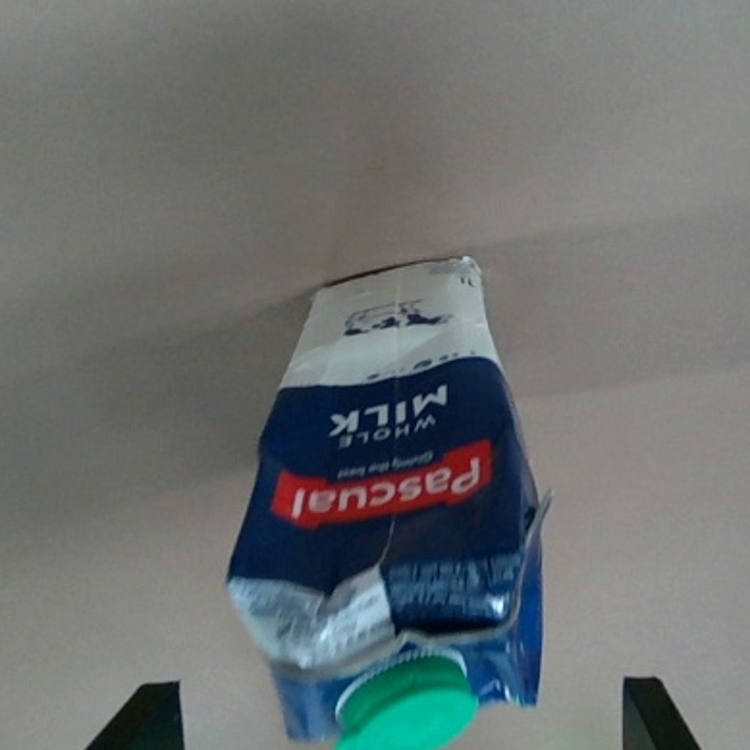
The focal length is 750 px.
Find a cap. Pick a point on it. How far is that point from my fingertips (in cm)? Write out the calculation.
Where the fingertips would meet: pixel (402, 691), depth ≈ 16.4 cm
Cap: pixel (415, 706), depth ≈ 16.5 cm
Forward = object depth - fingertip depth = 16.5 - 16.4 = 0.1 cm
Right of the fingertips ≈ 0.3 cm
Down from the fingertips ≈ 0.4 cm
Total distance = sqrt(forward^2 + right^2 + down^2) = sqrt(0.1^2 + 0.3^2 + 0.4^2) = 0.5 cm
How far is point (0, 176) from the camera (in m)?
0.301
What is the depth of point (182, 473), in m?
0.384
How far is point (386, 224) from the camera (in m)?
0.316
